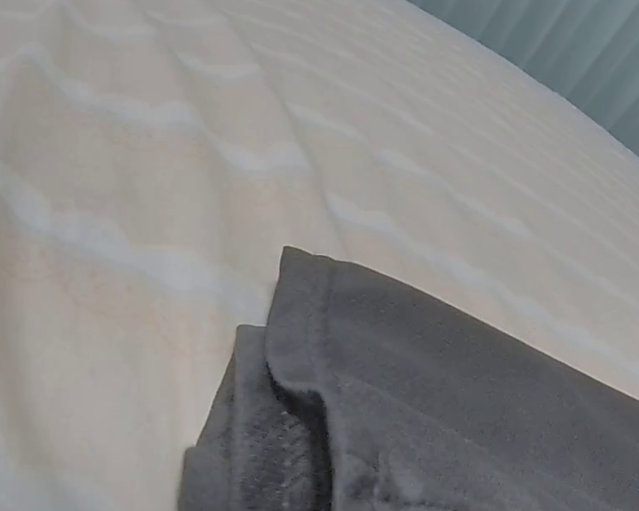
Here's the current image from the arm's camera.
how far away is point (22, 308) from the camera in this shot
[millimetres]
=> Approx. 98 mm
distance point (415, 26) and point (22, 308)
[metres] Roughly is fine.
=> Approx. 0.80 m
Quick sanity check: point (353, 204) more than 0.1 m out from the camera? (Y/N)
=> Y
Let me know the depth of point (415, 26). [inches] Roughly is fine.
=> Approx. 29 in
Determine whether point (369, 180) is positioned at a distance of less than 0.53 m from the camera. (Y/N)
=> Y
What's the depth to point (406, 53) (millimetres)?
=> Approx. 499 mm
